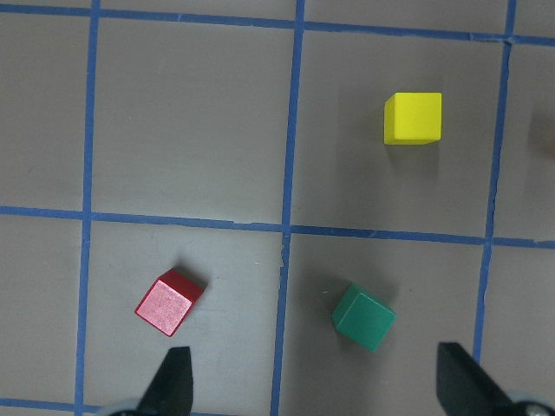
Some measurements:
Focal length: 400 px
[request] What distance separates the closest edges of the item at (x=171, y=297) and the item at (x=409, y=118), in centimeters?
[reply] 27
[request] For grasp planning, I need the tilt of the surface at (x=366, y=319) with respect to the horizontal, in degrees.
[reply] 1
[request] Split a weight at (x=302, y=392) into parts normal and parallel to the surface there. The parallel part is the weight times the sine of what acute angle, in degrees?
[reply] 0
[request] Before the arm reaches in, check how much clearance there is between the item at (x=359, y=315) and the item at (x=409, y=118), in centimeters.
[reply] 16
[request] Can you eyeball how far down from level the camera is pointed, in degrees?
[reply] 87
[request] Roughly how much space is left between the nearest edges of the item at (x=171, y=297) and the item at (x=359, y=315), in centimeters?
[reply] 15
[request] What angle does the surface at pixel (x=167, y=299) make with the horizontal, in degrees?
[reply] 3
